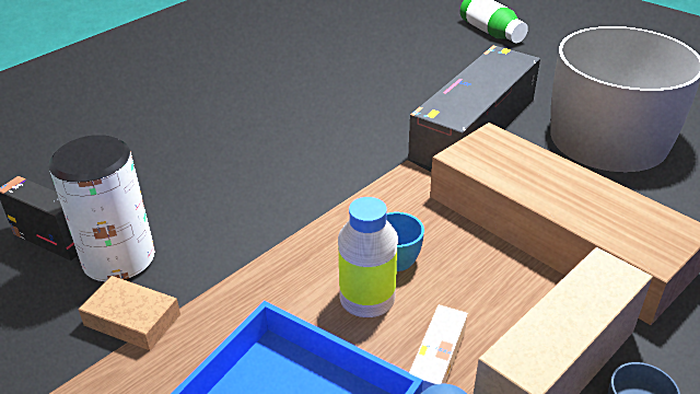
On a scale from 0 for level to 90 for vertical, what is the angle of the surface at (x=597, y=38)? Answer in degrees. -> 90
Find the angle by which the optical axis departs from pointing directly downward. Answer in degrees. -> 52
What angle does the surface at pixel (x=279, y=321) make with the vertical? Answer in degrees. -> 1
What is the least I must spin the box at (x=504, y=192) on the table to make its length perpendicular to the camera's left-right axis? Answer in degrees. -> 43
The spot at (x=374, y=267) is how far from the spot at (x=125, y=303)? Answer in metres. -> 0.21
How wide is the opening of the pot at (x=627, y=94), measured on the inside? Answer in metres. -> 0.14
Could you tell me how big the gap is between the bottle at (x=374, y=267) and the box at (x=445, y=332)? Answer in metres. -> 0.04
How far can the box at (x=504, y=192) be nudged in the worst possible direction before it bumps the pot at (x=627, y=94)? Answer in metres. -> 0.07
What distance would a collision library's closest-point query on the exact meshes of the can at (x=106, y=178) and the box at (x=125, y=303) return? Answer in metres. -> 0.01
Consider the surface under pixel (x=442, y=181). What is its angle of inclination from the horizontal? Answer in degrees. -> 90
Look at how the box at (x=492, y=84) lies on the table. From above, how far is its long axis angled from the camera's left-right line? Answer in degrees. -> 55
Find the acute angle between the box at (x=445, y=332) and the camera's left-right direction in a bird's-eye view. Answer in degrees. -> 67
